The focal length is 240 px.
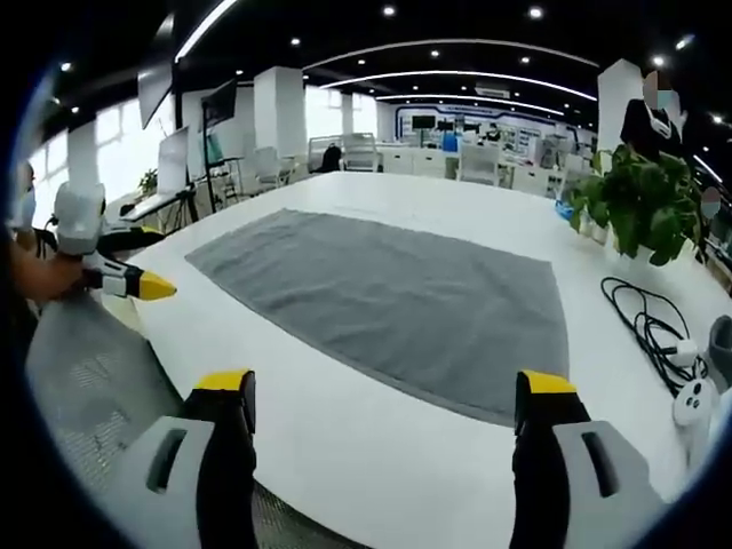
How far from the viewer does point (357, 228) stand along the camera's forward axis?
538 millimetres

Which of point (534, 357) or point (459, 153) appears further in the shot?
point (459, 153)

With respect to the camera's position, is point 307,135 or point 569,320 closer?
point 569,320

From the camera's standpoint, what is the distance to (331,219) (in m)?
0.60

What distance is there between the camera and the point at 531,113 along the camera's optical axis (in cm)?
468.7

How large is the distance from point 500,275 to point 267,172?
381.9 cm

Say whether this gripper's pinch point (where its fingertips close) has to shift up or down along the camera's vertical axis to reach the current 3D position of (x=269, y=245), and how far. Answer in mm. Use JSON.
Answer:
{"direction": "up", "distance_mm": 99}

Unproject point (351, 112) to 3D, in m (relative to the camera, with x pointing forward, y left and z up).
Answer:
(5.938, 0.732, 4.455)

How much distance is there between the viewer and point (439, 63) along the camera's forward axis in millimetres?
3847

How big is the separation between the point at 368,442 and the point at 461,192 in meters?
0.88

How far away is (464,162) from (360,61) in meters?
3.92

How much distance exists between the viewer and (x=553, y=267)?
374mm

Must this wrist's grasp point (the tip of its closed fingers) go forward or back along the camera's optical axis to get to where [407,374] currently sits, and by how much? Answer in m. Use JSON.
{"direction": "forward", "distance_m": 0.088}

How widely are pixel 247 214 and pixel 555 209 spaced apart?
1114 mm

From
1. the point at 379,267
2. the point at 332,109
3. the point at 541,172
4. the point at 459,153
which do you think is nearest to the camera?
the point at 379,267

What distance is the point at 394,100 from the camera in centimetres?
608.5

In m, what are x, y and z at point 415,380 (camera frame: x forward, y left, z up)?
(0.209, -0.037, -0.109)

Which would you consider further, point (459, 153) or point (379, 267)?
point (459, 153)

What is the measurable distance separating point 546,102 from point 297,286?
24.211ft

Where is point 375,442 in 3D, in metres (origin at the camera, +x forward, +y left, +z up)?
(0.156, 0.001, -0.142)

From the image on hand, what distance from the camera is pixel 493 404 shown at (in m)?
0.17

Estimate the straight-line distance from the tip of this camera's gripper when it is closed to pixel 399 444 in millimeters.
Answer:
91

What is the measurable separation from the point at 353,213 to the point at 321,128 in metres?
5.97

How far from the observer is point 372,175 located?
1.16 m

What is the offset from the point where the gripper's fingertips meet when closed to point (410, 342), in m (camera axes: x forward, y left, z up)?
(0.124, -0.025, -0.028)

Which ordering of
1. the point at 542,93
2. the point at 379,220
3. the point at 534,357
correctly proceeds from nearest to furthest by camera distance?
1. the point at 534,357
2. the point at 379,220
3. the point at 542,93

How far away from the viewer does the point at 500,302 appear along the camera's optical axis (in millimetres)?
301
